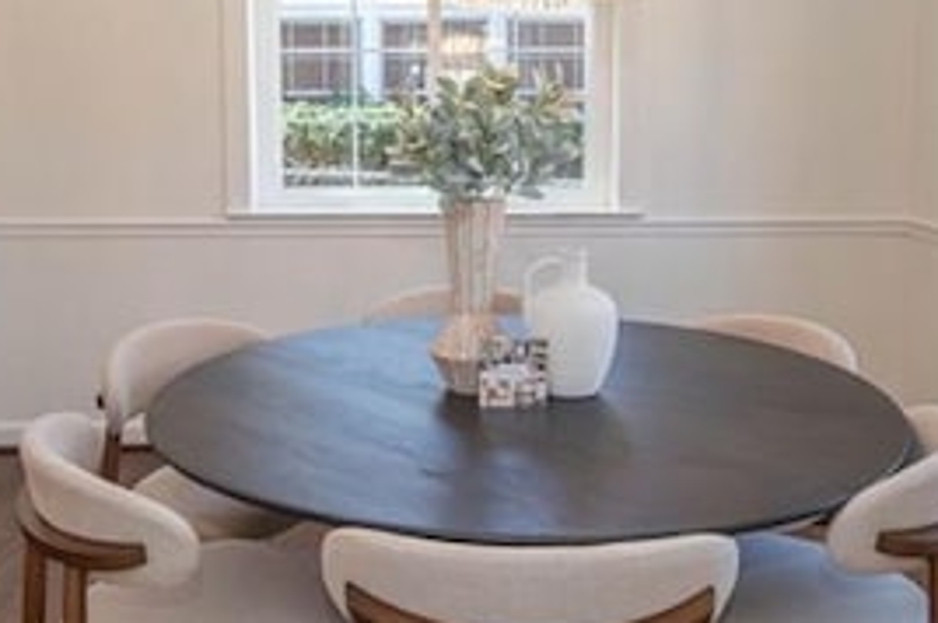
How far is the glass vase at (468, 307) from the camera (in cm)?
217.4
